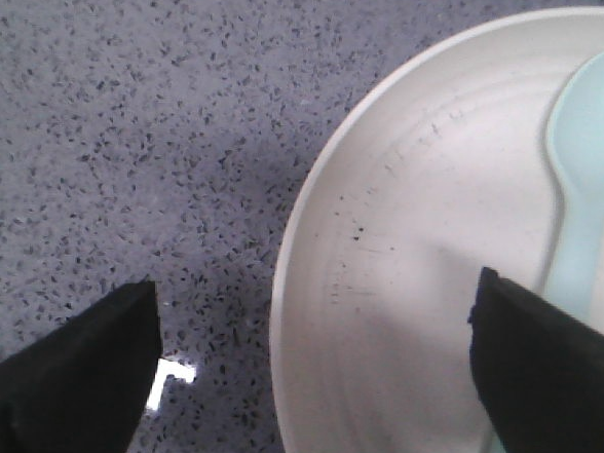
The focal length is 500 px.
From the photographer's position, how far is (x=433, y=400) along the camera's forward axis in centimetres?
15.9

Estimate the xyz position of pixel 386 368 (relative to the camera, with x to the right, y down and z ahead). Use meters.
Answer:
(0.027, 0.044, 0.161)

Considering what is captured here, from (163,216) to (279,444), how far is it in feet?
0.271

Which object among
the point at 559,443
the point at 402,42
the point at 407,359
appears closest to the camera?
the point at 559,443

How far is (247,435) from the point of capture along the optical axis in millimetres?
161

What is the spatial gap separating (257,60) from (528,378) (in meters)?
0.141

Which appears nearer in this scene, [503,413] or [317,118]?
[503,413]

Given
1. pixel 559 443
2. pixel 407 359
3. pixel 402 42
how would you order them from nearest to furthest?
pixel 559 443
pixel 407 359
pixel 402 42

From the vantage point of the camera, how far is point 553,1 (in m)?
0.186

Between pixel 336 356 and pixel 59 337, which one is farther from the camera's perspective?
pixel 336 356

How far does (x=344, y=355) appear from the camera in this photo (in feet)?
0.534

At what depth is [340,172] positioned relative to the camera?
0.516 feet

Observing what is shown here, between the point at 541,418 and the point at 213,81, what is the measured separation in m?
0.149

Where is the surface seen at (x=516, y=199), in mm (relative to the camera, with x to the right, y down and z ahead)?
(73, -9, 171)

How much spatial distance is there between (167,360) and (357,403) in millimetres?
62

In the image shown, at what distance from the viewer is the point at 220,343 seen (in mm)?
166

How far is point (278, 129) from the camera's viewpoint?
0.179 m

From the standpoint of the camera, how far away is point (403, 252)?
0.553 feet

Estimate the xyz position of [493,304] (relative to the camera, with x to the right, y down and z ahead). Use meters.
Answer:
(0.038, 0.015, 0.101)

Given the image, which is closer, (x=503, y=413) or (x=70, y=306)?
(x=503, y=413)

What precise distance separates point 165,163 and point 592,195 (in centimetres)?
14.3

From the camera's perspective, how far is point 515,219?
170 mm

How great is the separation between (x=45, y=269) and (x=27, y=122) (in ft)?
0.179
